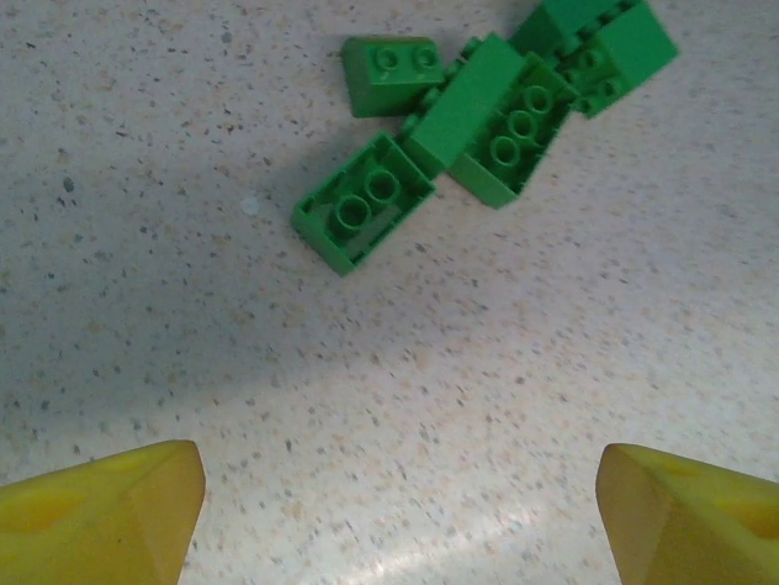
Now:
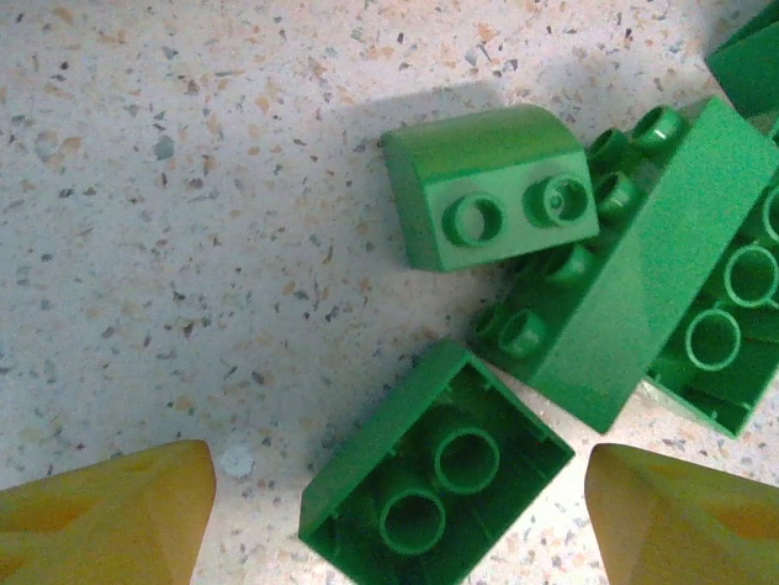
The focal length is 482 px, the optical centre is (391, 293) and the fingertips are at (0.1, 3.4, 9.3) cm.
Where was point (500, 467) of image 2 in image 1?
[399, 190]
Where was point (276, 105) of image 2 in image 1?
[287, 27]
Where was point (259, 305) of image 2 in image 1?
[270, 123]
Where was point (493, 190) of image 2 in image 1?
[395, 49]
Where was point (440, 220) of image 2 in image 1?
[371, 61]
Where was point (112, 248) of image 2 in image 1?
[193, 81]
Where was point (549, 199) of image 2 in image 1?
[418, 54]
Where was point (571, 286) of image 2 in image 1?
[428, 105]
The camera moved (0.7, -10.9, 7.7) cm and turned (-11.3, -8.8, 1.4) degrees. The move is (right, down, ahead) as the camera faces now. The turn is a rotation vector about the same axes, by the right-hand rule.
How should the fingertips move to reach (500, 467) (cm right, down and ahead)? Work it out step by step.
Match in image 1: (399, 190)
Lens distortion: small
Corrected for the turn = (399, 190) rotated by (11.3, 8.8, -1.4) degrees = (473, 81)
Parallax in y = 81 - 467 = -386 px
Pixels from centre = 81 - 293 = -212 px
Depth = (focal length * move down - pixels from centre * move ahead) / parallax = (482 * (-10.9) - (-212) * 7.7) / (-386) = (-5253.8 - (-1632.4)) / (-386) = -3621.4 / (-386) = 9.4 cm
Right of the camera = (x - centre x) * depth / focal length = (500 - 391) * 9.4 / 482 = 2.1 cm
Down from the camera = (y - centre y) * depth / focal length = (467 - 293) * 9.4 / 482 = 3.4 cm
From the fingertips = (right, down, depth) - fingertips = (2.1, 3.4, 9.4) - (0.1, 3.4, 9.3) = (2.0, 0.0, 0.1) cm
Is that point where the fingertips would close? yes
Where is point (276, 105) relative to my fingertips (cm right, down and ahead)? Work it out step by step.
Match in image 1: (287, 27)
Lens distortion: small
Corrected for the turn = (287, 27) rotated by (11.3, 8.8, -1.4) degrees = (345, -103)
Parallax in y = -103 - 105 = -208 px
Pixels from centre = -103 - 293 = -396 px
Depth = (focal length * move down - pixels from centre * move ahead) / parallax = (482 * (-10.9) - (-396) * 7.7) / (-208) = (-5253.8 - (-3049.2)) / (-208) = -2204.6 / (-208) = 10.6 cm
Right of the camera = (x - centre x) * depth / focal length = (276 - 391) * 10.6 / 482 = -2.5 cm
Down from the camera = (y - centre y) * depth / focal length = (105 - 293) * 10.6 / 482 = -4.1 cm
From the fingertips = (right, down, depth) - fingertips = (-2.5, -4.1, 10.6) - (0.1, 3.4, 9.3) = (-2.6, -7.5, 1.3) cm
Is that point where the fingertips would close? no
